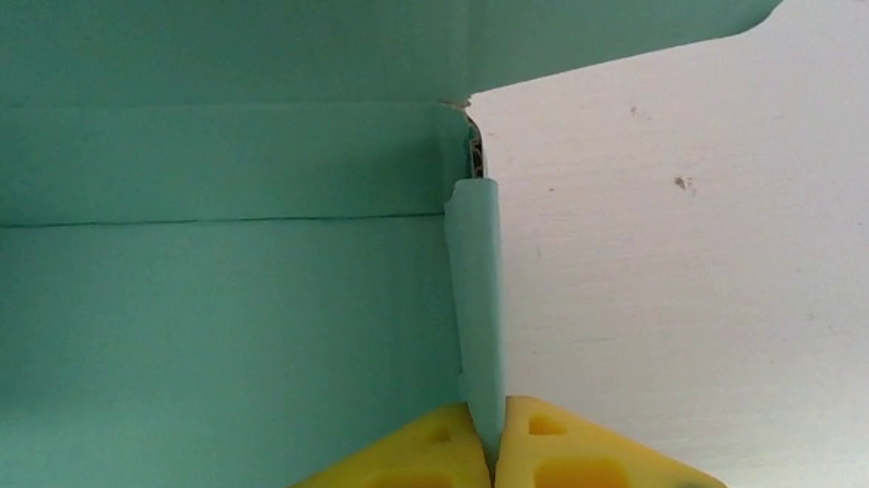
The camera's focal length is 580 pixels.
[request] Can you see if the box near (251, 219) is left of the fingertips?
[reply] yes
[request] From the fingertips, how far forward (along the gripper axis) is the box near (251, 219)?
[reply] 41 millimeters
